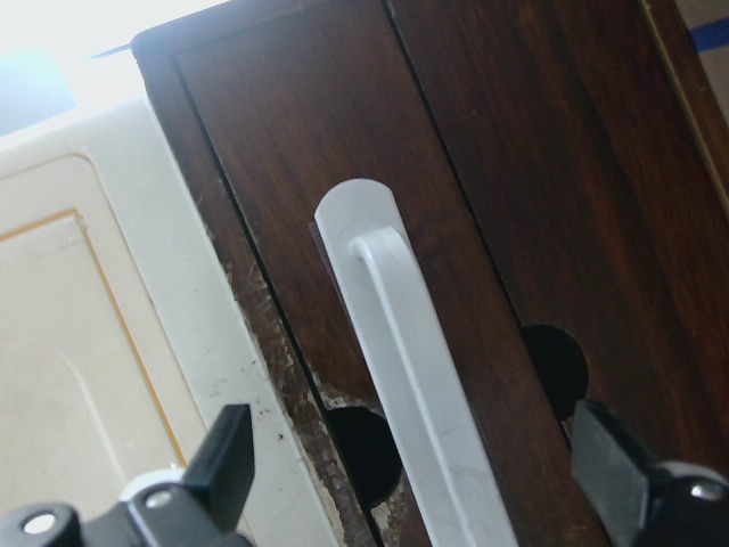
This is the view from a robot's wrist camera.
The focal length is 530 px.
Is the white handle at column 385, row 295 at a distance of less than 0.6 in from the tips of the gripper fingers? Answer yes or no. No.
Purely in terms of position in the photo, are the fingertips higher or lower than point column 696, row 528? Higher.
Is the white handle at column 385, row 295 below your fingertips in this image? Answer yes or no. No.
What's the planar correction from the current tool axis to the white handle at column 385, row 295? Left: 0.3 in, up: 1.2 in.
